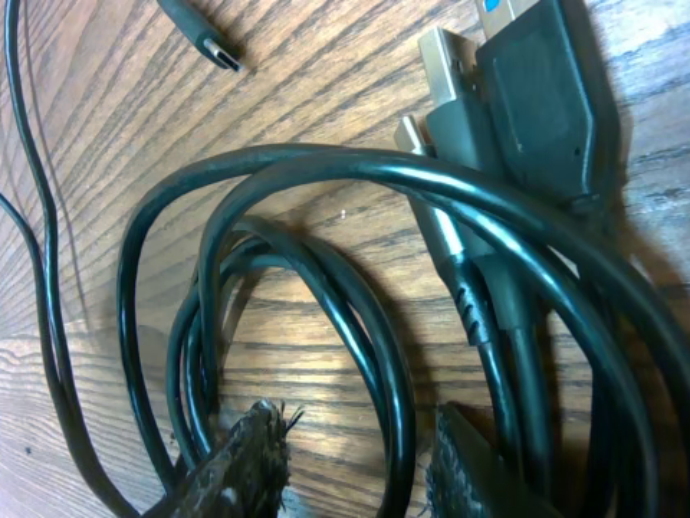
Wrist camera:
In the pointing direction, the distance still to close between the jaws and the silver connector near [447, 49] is 16 millimeters.
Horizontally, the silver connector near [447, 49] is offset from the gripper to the right.
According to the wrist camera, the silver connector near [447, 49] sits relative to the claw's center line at 70 millimeters up.
